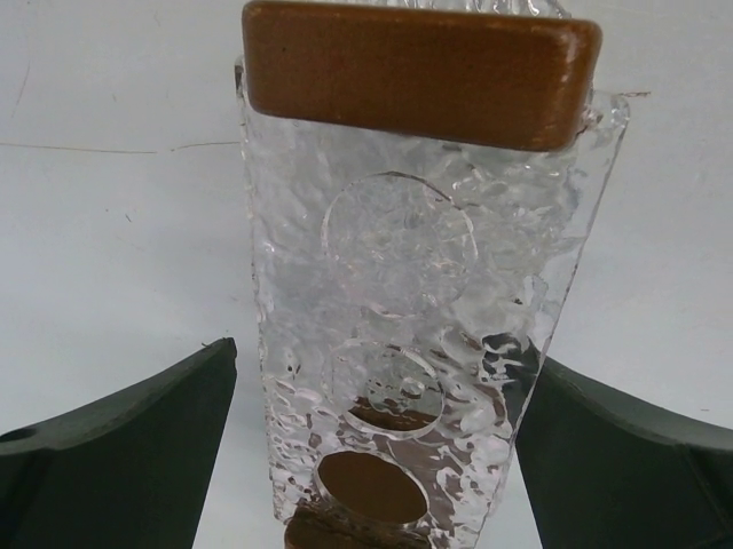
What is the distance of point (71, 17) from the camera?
17.7 centimetres

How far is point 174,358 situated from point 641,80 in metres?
0.265

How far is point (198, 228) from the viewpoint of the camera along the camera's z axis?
8.34 inches

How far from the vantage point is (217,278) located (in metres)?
0.225

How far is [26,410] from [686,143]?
478mm

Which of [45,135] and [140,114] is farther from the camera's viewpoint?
[45,135]

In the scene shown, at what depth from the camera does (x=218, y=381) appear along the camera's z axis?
0.129 metres

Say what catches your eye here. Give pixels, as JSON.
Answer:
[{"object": "tray", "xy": [412, 285]}]

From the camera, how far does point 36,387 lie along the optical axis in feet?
1.139

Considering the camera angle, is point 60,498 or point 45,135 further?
point 45,135

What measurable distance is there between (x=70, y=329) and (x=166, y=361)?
76mm

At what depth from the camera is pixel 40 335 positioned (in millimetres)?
307

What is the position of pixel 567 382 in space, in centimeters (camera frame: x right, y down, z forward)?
(4.5, 2.4, 10.1)

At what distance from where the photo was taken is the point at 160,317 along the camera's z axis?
25.4 cm

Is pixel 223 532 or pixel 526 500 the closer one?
pixel 526 500

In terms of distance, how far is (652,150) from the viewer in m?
0.137

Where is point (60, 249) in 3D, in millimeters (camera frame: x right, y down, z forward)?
(-177, -16, 253)
